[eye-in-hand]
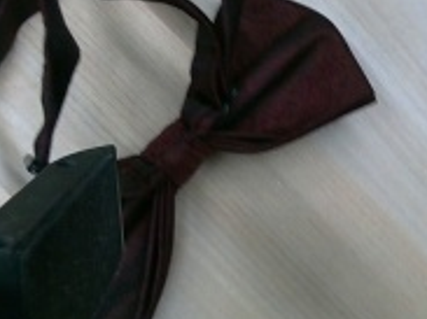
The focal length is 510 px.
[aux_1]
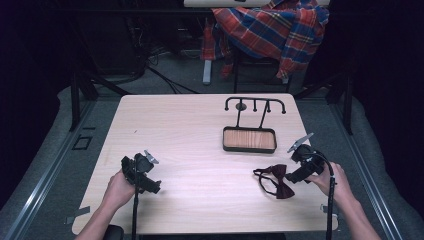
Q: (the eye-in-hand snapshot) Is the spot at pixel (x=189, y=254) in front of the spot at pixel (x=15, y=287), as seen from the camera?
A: no
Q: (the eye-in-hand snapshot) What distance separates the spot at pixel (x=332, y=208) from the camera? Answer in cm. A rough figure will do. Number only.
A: 17
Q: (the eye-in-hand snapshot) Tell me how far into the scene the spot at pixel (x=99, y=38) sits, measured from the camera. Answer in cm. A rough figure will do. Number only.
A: 17
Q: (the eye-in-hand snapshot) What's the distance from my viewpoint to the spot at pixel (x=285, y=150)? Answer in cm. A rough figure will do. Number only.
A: 17
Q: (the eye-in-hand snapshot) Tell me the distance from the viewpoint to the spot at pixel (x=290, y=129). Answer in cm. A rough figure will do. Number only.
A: 15
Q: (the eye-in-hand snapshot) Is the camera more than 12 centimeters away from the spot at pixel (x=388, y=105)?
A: yes
